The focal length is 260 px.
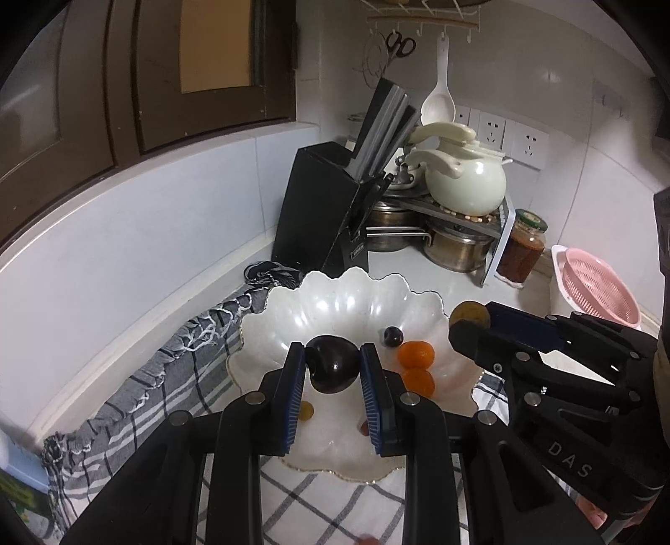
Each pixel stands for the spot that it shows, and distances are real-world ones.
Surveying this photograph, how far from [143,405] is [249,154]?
0.413 metres

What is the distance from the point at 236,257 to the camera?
1.408ft

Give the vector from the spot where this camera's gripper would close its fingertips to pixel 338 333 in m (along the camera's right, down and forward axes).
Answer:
(0.009, 0.032, 0.226)

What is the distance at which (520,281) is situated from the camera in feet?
1.502

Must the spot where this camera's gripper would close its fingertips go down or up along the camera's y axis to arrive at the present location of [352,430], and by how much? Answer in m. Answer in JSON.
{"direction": "down", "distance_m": 0.125}

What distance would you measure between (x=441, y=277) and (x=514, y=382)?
43.0 cm

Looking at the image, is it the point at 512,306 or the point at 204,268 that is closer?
the point at 204,268

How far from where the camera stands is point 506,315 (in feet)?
0.415

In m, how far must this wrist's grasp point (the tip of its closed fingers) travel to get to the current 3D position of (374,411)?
0.055

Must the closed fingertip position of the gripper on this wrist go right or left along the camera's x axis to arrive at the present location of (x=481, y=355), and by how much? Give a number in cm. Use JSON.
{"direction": "right", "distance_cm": 7.3}

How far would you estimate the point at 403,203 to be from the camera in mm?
447

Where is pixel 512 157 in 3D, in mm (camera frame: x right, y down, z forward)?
(403, -285, 418)

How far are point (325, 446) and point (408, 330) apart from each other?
0.636 ft

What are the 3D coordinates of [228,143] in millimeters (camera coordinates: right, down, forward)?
(-157, -216, 327)

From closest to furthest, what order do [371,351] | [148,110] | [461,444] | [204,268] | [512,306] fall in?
[461,444], [371,351], [148,110], [204,268], [512,306]

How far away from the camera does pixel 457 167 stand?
299mm

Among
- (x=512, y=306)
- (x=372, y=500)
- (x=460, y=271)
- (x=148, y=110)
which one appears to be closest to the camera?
(x=372, y=500)

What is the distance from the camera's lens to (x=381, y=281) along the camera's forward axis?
36.9cm

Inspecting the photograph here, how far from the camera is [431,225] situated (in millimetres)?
468

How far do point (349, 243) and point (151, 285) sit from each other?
306 millimetres

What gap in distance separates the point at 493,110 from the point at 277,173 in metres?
0.491

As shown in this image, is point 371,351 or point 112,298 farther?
point 112,298

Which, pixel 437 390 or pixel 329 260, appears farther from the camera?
pixel 329 260

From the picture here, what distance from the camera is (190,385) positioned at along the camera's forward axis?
0.289 metres

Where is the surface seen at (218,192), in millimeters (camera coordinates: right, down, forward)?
(-174, -143, 351)

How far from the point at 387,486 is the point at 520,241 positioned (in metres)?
0.481

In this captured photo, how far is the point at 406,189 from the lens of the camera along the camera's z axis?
469mm
